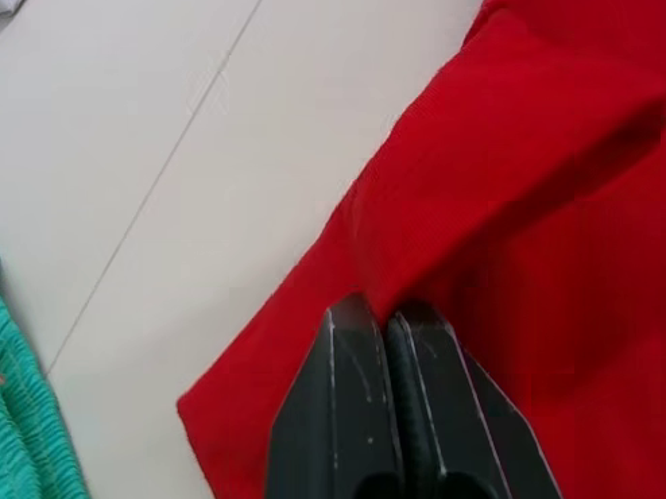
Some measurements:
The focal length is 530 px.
What is the distance between the surface at (503, 202) and the surface at (468, 425), measured point to point, in centimeters?
=> 3.4
Report the depth value at the surface at (91, 367). In centimeters, please.
=> 19.9
Estimate how far from the lens the surface at (437, 202) is. In centimeters, please.
=> 8.4
How far is the surface at (522, 371) from where the picture was taken, in centimeters?
=> 9.7
How far does the camera sit from the surface at (304, 223), in centimeters?
=> 17.9
Find the depth of the surface at (115, 436). In centimeters, please.
=> 17.6
Distance of the surface at (503, 202) from the lens, in centimeters?
=> 7.9
